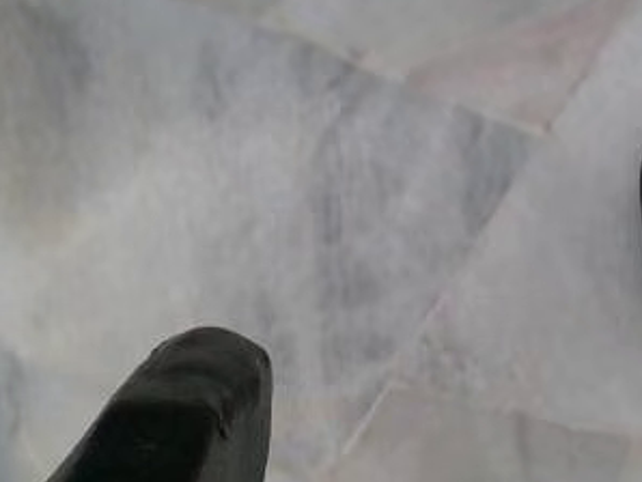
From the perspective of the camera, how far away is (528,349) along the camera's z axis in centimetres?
60.4

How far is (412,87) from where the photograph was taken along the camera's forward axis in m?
0.612

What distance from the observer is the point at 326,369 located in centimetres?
64.5

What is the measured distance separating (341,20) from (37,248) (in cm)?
29.1

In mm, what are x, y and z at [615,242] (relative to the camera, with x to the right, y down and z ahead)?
(202, 0, 584)

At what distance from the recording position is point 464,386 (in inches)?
24.34

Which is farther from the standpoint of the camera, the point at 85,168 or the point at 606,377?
the point at 85,168

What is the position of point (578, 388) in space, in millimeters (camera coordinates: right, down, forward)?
(182, 104, 596)

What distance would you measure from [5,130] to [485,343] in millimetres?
394

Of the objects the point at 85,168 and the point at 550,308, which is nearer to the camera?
the point at 550,308

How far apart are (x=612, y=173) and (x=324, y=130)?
20.3 cm

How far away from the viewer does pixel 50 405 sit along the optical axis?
2.327 feet

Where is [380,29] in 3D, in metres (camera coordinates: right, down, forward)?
(0.042, -0.145, 0.613)

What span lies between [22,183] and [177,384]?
25.60 inches

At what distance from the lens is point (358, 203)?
2.062 feet

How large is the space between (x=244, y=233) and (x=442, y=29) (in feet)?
0.665

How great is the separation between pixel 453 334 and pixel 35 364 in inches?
13.10

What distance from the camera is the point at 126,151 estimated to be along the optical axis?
0.670 metres

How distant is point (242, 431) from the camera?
8.5 cm

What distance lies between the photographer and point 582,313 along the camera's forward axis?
592mm
